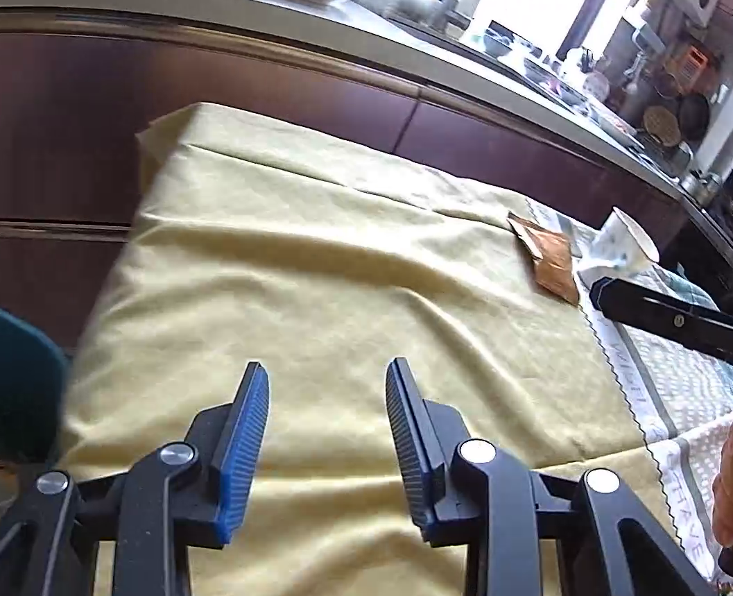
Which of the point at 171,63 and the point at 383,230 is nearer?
the point at 383,230

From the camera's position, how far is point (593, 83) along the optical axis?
1.331m

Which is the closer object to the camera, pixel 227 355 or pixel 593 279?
pixel 227 355

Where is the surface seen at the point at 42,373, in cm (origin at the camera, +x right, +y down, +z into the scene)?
(-18.0, 4.7, 18.7)

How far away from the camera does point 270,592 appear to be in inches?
4.56

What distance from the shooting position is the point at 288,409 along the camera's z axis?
0.174 metres

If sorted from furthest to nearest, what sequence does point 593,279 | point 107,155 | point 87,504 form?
point 107,155
point 593,279
point 87,504

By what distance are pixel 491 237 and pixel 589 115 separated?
112.9 centimetres

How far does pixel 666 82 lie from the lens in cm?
146.3

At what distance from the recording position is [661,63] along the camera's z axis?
4.581 ft

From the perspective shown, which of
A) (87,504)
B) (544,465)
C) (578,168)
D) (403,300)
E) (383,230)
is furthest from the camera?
(578,168)

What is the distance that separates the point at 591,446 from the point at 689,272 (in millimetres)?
1587

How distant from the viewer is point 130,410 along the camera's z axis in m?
0.139

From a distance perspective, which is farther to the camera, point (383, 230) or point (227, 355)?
point (383, 230)

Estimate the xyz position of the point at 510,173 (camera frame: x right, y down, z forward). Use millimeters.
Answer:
(297, -248, 812)

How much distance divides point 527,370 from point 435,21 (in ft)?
3.489

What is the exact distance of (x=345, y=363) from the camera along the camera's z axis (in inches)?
8.07

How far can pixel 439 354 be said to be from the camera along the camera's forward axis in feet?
0.782

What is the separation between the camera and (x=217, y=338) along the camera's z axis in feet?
0.594

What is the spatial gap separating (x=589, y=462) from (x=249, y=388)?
0.746ft

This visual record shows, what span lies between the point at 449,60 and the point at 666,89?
170.4 centimetres

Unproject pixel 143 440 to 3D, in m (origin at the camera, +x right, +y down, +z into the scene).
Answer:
(-0.078, 0.053, 0.133)

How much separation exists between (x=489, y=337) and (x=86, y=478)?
237 mm
